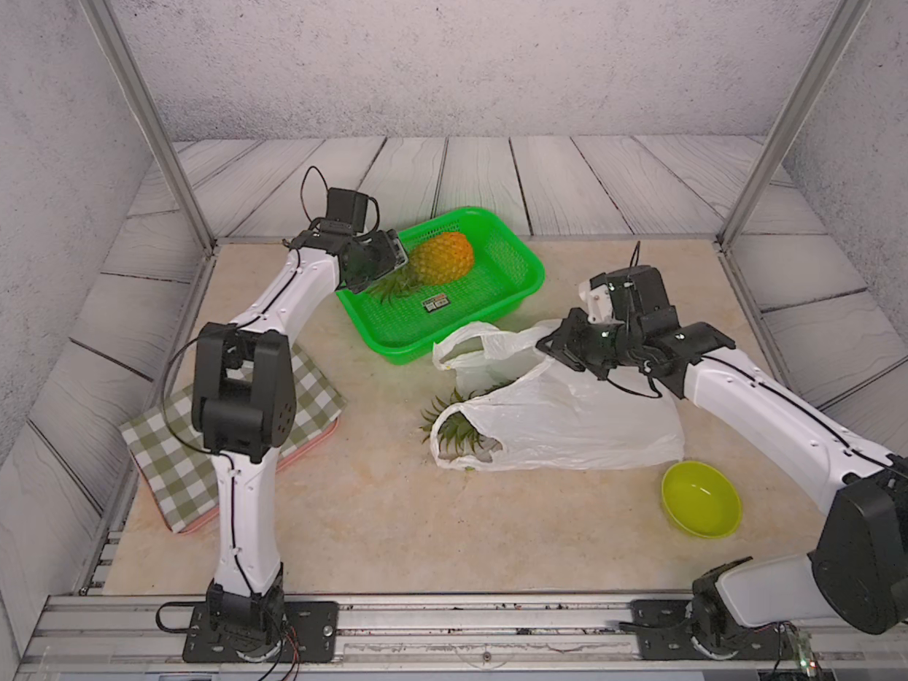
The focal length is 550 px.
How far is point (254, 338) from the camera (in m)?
0.583
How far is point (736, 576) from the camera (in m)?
0.623
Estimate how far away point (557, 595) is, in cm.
78.7
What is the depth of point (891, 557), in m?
0.418
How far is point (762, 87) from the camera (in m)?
0.995
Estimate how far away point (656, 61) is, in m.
0.966
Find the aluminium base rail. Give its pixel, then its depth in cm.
(375, 633), 75.9 cm
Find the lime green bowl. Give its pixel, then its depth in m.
(700, 500), 0.854 m
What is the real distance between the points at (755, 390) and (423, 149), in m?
0.763
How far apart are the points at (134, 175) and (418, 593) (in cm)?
86.0
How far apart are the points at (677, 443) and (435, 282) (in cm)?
51.3
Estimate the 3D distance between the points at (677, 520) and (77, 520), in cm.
89.9
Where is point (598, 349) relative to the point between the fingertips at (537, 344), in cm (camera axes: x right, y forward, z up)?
5.9, -11.8, 0.7
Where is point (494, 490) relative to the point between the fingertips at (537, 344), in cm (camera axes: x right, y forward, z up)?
-6.2, 3.4, -23.7
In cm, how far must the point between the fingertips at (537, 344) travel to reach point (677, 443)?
27.6
